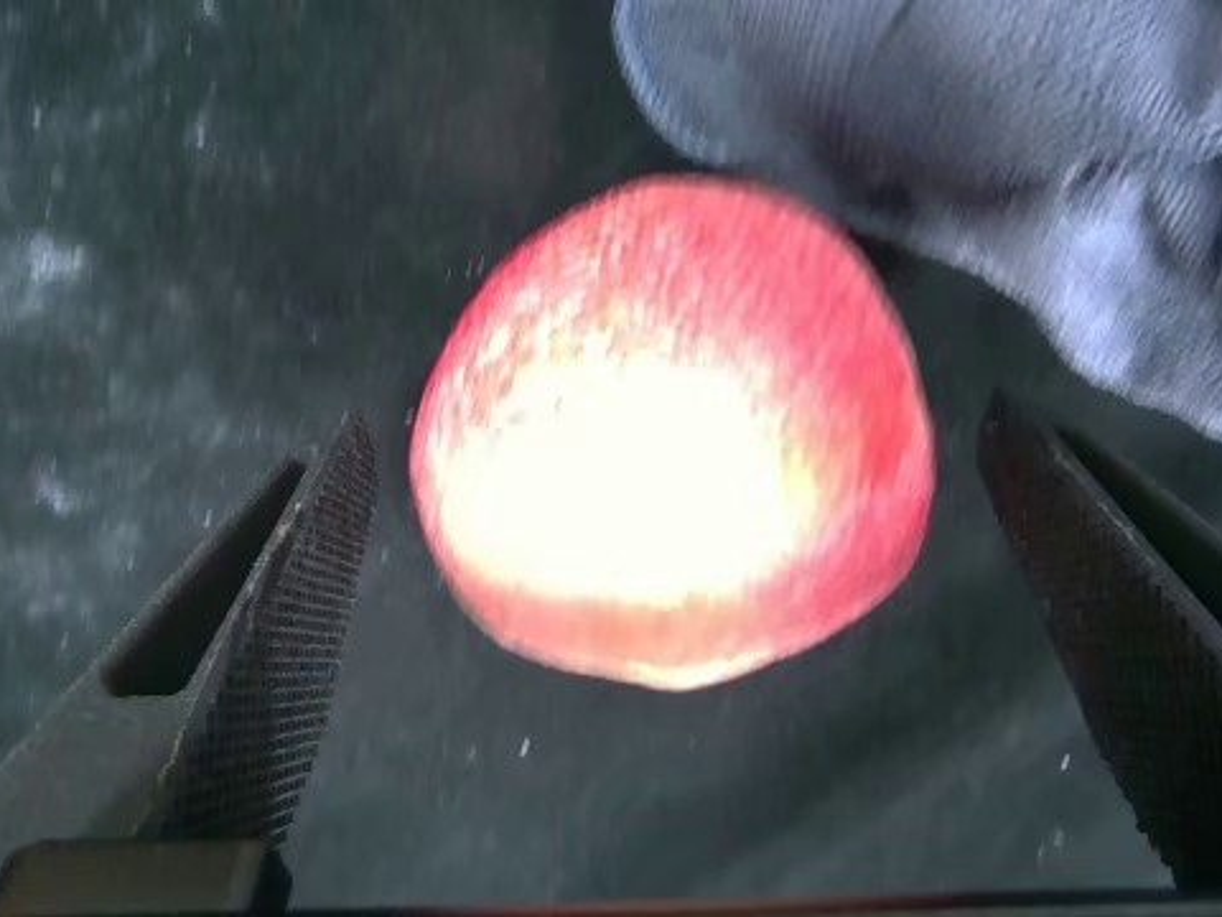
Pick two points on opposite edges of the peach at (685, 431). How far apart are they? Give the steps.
Real size ≈ 5.8 cm
Edges: (433, 558), (900, 324)
Size in pixels = √((900 - 433)² + (558 - 324)²) = 522 px
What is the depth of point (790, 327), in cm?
8.5
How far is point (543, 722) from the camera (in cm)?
16.1
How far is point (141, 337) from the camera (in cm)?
12.3
